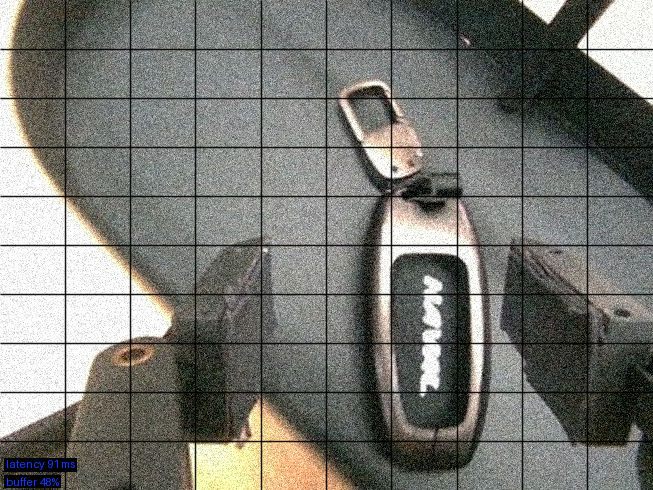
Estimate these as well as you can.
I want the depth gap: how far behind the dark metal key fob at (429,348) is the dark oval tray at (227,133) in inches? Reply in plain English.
Relative to the camera, the dark oval tray at (227,133) is deeper than the dark metal key fob at (429,348) by 1.3 in.
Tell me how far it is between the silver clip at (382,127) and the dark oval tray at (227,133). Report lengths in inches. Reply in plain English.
Measured in 3D, the distance from the silver clip at (382,127) to the dark oval tray at (227,133) is 2.3 in.
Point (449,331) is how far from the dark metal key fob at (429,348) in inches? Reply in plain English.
The real-world distance between the dark metal key fob at (429,348) and point (449,331) is approximately 0.3 in.
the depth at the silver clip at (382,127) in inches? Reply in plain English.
The depth of the silver clip at (382,127) is 6.7 in.
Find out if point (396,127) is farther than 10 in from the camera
No.
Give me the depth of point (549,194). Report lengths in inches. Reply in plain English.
From the look of it, point (549,194) is 6.5 in from the camera.
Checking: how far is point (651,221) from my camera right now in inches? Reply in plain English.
Measured from the camera, point (651,221) is 6.4 in away.
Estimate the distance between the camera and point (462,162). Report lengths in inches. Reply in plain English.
From the look of it, point (462,162) is 6.6 in from the camera.
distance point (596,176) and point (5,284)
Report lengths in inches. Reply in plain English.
The distance separating point (596,176) and point (5,284) is roughly 8.5 in.
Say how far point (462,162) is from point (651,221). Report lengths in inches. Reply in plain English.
The distance separating point (462,162) and point (651,221) is roughly 3.0 in.
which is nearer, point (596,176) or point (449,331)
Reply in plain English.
The nearer to the camera, of point (596,176) and point (449,331), is point (449,331).
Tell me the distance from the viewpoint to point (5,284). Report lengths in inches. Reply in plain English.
The z-distance from the camera to point (5,284) is 6.0 in.
